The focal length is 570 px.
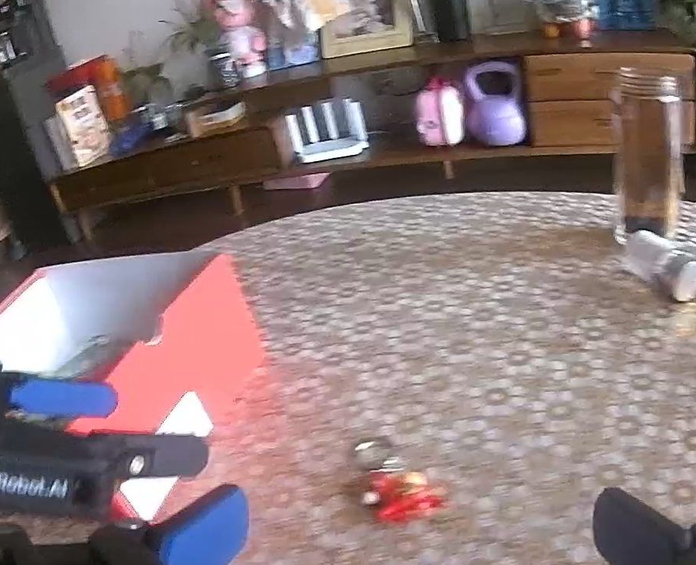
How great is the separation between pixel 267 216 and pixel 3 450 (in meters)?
1.992

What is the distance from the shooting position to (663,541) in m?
0.085

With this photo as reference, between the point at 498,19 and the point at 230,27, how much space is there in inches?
38.08

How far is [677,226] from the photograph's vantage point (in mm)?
496

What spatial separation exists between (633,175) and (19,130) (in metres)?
2.538

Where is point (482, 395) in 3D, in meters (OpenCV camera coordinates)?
(0.098, 0.082, 0.406)

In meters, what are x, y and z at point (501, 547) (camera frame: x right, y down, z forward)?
(0.086, 0.151, 0.295)

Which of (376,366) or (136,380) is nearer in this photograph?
(136,380)

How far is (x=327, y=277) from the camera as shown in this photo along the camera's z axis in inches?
24.05

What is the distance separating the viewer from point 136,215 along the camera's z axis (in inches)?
100.13

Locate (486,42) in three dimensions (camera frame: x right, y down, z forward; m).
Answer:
(0.424, -0.795, 1.723)

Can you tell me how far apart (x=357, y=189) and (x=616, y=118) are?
1.657 meters

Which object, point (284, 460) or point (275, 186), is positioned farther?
point (275, 186)

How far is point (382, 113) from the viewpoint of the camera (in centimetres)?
210.8

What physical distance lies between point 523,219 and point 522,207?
3.0 cm

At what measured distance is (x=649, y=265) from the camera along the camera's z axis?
44.5 cm

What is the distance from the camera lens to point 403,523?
32.8 centimetres

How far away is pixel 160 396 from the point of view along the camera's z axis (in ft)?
1.295

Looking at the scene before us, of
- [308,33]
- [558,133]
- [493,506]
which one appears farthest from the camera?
[308,33]

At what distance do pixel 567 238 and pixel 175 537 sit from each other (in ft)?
1.777

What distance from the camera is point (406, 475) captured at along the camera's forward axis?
34.5cm

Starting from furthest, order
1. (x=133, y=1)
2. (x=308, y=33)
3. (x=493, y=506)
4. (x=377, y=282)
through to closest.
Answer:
(x=133, y=1) → (x=308, y=33) → (x=377, y=282) → (x=493, y=506)

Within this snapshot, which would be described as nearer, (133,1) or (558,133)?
(558,133)
